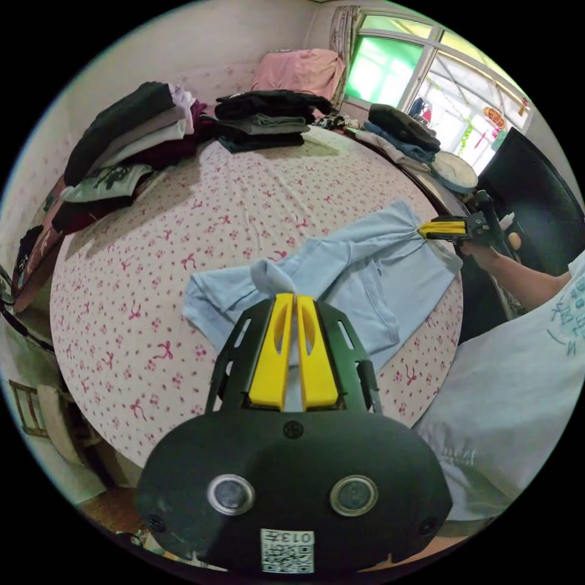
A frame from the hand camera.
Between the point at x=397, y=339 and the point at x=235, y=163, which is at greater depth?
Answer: The point at x=235, y=163 is the more distant one.
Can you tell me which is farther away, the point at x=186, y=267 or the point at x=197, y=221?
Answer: It's the point at x=197, y=221.
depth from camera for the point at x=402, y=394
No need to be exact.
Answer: That's 19 cm.
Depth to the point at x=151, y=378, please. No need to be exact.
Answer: Its depth is about 15 cm.
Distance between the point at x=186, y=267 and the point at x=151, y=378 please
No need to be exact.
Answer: 16 cm or so.
